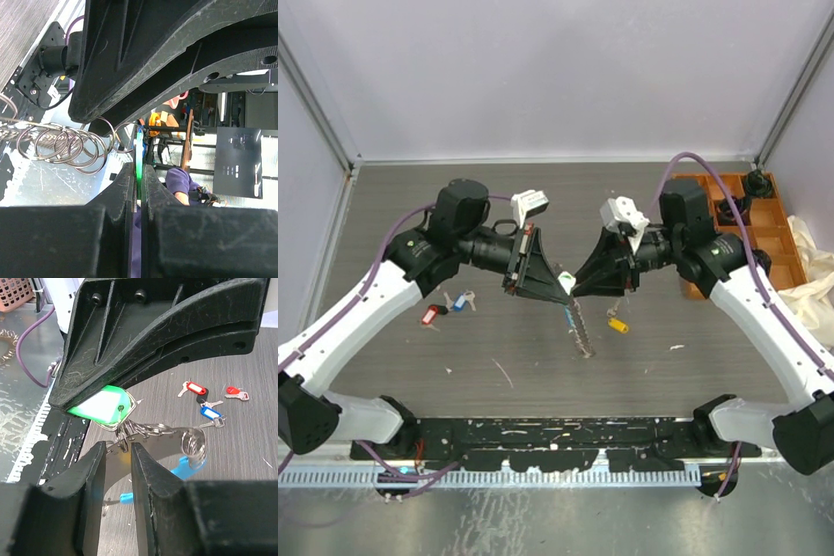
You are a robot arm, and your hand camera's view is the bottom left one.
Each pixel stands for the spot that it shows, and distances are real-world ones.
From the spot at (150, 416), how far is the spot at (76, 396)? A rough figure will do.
about 16 inches
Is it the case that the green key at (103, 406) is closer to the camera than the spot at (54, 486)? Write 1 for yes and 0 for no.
0
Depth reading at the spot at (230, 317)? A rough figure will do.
about 5 inches
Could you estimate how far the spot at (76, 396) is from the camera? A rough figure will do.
about 5 inches
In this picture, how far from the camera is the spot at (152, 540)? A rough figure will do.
about 3 inches
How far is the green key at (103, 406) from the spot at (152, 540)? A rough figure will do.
about 3 inches
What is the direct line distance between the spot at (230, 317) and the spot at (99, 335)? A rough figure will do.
about 3 inches
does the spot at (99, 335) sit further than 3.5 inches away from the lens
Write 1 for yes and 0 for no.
1
